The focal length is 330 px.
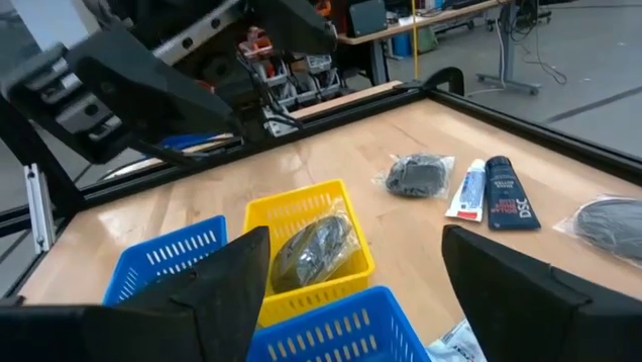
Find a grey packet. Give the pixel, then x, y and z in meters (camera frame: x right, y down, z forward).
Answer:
(313, 248), at (-0.007, 0.063, 0.308)

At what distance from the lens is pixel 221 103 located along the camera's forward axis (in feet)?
0.44

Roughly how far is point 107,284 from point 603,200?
22.02 inches

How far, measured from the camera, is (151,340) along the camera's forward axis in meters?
0.05

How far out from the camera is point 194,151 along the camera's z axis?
2.216ft

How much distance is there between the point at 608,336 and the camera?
0.166 ft

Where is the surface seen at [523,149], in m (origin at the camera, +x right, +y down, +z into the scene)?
(0.278, -0.044, 0.444)

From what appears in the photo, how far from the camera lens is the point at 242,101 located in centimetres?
59.6

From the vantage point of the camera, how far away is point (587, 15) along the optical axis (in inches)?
167.41

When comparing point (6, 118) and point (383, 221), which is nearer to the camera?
point (383, 221)

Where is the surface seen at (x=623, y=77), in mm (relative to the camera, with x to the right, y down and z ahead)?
(2382, -815, 2545)

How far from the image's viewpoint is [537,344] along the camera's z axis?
0.07 m

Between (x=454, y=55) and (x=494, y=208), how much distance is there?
174.76 inches

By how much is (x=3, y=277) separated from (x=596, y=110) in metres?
2.98

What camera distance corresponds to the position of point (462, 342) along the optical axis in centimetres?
22.8

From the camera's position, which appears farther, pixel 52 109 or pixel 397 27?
pixel 397 27

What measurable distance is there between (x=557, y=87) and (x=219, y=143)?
117.68 inches

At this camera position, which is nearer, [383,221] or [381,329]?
[381,329]
